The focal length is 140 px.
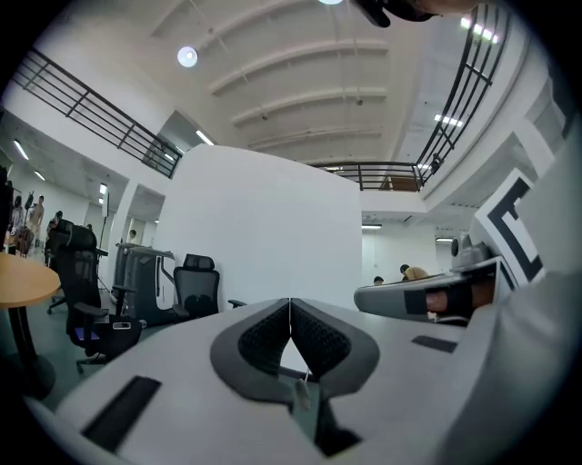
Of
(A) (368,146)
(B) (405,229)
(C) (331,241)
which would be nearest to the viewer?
(C) (331,241)

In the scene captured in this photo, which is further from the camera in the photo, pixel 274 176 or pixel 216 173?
pixel 216 173

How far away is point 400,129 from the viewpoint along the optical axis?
262.3 centimetres

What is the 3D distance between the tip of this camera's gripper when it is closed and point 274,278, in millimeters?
1357

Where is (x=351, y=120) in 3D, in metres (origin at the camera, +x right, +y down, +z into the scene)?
(2.206, -3.969, 3.840)

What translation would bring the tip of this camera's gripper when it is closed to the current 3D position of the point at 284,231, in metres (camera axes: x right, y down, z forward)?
(-0.064, -0.058, 1.360)

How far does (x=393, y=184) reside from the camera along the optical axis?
8.856ft

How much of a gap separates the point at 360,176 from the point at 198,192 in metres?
3.492

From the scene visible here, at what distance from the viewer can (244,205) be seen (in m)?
1.745

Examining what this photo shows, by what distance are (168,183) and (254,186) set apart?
304.6 cm

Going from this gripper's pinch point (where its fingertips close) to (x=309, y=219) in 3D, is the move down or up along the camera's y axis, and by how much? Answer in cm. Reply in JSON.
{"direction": "up", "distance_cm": 18.0}

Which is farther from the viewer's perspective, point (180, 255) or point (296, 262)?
point (180, 255)

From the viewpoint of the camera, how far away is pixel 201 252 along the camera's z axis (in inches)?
71.88

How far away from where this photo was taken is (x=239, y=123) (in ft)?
15.331

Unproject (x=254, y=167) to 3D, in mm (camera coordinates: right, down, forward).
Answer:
(-514, -937, 1864)

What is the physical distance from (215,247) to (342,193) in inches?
68.42

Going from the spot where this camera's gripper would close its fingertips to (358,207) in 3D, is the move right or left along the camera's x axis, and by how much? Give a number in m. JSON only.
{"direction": "right", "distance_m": 0.677}

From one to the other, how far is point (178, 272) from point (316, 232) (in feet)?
5.005

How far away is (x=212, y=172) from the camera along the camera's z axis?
7.312 feet

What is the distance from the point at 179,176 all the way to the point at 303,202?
10.938 ft

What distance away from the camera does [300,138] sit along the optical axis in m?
4.920

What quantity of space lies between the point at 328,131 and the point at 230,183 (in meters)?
4.654

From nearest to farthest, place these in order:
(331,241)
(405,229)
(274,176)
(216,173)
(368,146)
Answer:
(331,241) → (274,176) → (216,173) → (405,229) → (368,146)

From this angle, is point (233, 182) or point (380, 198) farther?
point (380, 198)

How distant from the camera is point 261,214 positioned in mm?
1617

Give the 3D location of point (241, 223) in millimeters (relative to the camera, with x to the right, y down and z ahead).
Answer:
(-609, -98, 1686)

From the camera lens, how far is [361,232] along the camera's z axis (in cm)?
119.3
